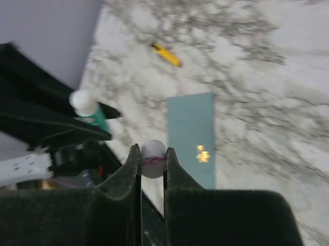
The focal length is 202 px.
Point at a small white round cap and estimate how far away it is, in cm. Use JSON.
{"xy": [153, 157], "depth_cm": 13.4}
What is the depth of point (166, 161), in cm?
11.1
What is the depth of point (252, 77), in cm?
31.8
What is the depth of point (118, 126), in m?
0.558
